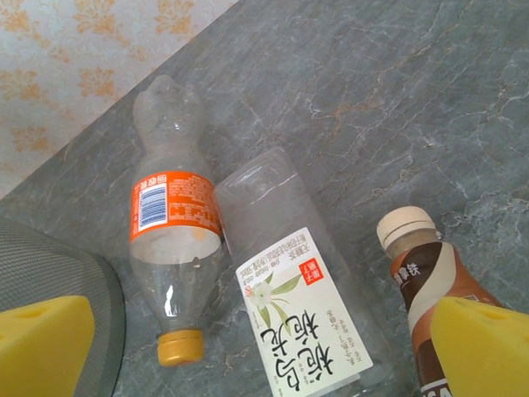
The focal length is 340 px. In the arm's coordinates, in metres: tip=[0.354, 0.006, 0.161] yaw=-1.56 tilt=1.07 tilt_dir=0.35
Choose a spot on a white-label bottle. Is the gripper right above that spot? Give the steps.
White-label bottle: at (292, 274)
Where the gripper would land: (364, 341)
Gap right in the image ≈ -0.035 m
Gap up in the image ≈ 0.037 m
Image right, in the arm's axes = (cos(yaw), sin(yaw)) = (cos(-1.56), sin(-1.56)) = (0.011, -1.000)
Image up, in the arm's axes = (-sin(yaw), cos(yaw)) = (1.000, 0.011)
Move = gap right × image right + gap up × image up = -0.035 × (0.011, -1.000) + 0.037 × (1.000, 0.011) = (0.037, 0.035) m
Target = tip + move = (0.354, 0.006) + (0.037, 0.035) = (0.391, 0.041) m
Length of the move = √(0.037² + 0.035²) = 0.051 m
Lined up (within 0.02 m)? 0.051 ≥ 0.02, so no
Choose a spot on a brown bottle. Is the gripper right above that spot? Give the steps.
Brown bottle: at (423, 282)
Where the gripper would land: (364, 341)
Gap right in the image ≈ 0.031 m
Gap up in the image ≈ 0.027 m
Image right, in the arm's axes = (cos(yaw), sin(yaw)) = (cos(-1.56), sin(-1.56)) = (0.011, -1.000)
Image up, in the arm's axes = (-sin(yaw), cos(yaw)) = (1.000, 0.011)
Move = gap right × image right + gap up × image up = 0.031 × (0.011, -1.000) + 0.027 × (1.000, 0.011) = (0.027, -0.031) m
Target = tip + move = (0.354, 0.006) + (0.027, -0.031) = (0.381, -0.025) m
Length of the move = √(0.027² + (-0.031)²) = 0.041 m
Lined up (within 0.02 m)? 0.041 ≥ 0.02, so no
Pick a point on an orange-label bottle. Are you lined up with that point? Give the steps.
Orange-label bottle: at (174, 239)
Where the gripper would land: (364, 341)
Gap right in the image ≈ -0.119 m
Gap up in the image ≈ 0.070 m
Image right, in the arm's axes = (cos(yaw), sin(yaw)) = (cos(-1.56), sin(-1.56)) = (0.011, -1.000)
Image up, in the arm's axes = (-sin(yaw), cos(yaw)) = (1.000, 0.011)
Move = gap right × image right + gap up × image up = -0.119 × (0.011, -1.000) + 0.070 × (1.000, 0.011) = (0.069, 0.120) m
Target = tip + move = (0.354, 0.006) + (0.069, 0.120) = (0.423, 0.126) m
Length of the move = √(0.069² + 0.120²) = 0.138 m
Lined up (within 0.02 m)? 0.138 ≥ 0.02, so no
